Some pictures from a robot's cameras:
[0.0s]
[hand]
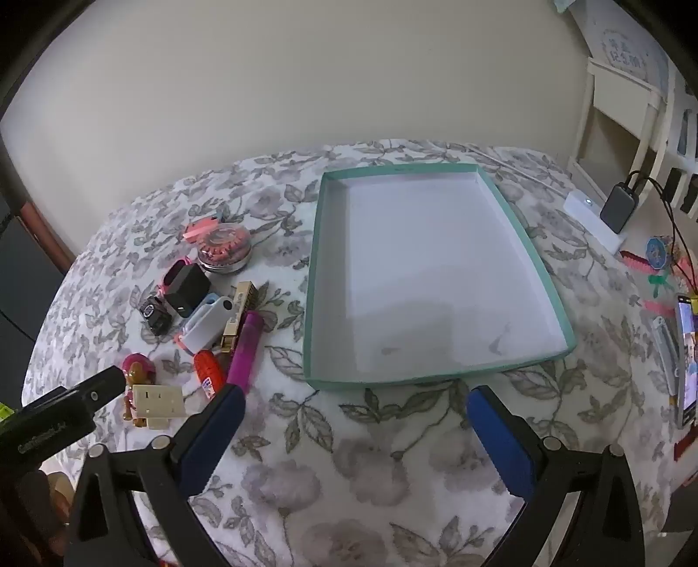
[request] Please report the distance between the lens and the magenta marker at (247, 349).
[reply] The depth is 23.1 centimeters.
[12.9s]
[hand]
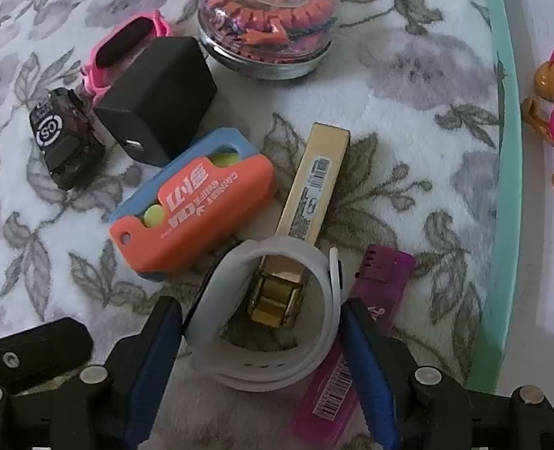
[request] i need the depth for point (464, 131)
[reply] Approximately 15.6 centimeters.
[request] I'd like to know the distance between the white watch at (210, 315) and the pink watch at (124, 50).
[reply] 17.5 centimeters
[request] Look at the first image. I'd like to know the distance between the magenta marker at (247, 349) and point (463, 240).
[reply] roughly 25.6 centimeters
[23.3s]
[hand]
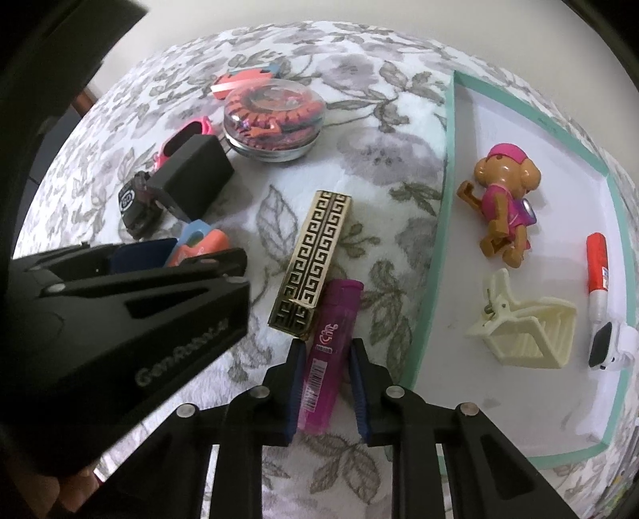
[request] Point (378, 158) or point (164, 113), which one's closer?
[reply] Pretty sure it's point (378, 158).
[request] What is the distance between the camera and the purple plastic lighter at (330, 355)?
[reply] It's roughly 11.5 centimeters from the lens.
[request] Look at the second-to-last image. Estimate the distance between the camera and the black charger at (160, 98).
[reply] That's 14.1 centimeters.
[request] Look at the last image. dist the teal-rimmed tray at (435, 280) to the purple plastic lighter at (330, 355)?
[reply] Close to 6.2 centimeters.
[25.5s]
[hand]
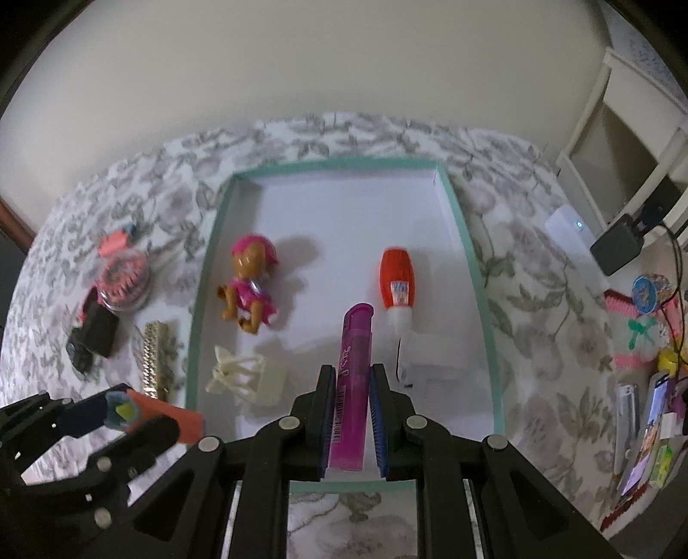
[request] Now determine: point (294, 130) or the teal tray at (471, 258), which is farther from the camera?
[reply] Point (294, 130) is further.
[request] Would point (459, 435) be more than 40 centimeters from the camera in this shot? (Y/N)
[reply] N.
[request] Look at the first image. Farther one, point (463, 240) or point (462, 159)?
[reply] The more distant is point (462, 159).
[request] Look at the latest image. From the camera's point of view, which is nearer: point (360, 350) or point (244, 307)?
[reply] Point (360, 350) is nearer.
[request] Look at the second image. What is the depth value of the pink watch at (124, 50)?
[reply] Maybe 19.8 centimeters.
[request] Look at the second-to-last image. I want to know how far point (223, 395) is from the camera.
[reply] 12.5 centimeters or so.
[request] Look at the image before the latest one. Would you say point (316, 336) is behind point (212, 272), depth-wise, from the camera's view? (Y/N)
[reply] Y.
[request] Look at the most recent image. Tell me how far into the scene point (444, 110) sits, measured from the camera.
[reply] 32.8 centimeters or so.
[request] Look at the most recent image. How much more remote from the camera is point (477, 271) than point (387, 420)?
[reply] About 11.5 centimeters.
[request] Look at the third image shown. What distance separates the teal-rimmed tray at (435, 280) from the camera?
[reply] Approximately 10.6 centimeters.
